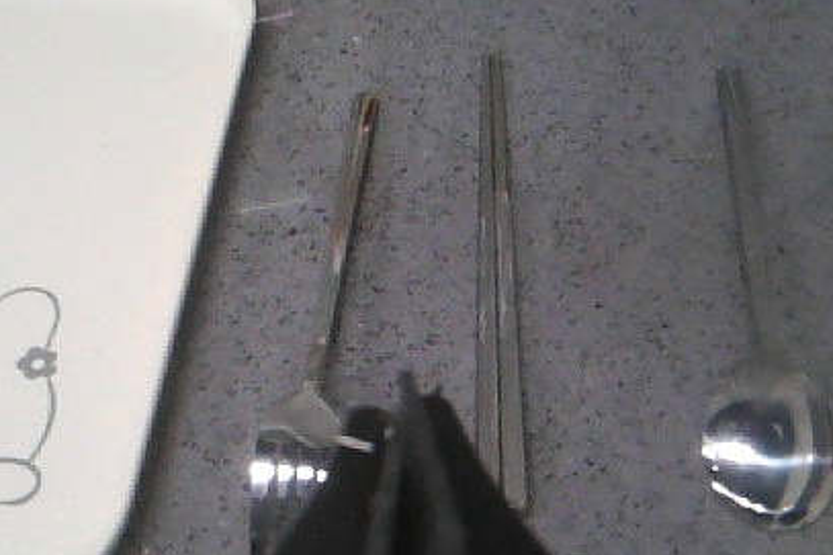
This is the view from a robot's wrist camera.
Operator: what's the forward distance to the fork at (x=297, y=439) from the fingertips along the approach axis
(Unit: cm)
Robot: 14.7 centimeters or so.
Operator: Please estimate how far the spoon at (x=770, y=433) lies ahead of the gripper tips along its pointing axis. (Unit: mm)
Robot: I'd say 149 millimeters.
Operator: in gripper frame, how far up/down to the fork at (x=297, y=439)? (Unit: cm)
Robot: Shift 9.2 centimeters down.
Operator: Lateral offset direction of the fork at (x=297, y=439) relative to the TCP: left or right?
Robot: Looks like left.
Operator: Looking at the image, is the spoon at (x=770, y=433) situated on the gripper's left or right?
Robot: For the spoon at (x=770, y=433), it's right.
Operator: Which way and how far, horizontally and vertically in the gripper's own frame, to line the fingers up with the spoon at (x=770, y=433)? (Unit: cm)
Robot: Go 10.5 centimeters right and 9.0 centimeters down.
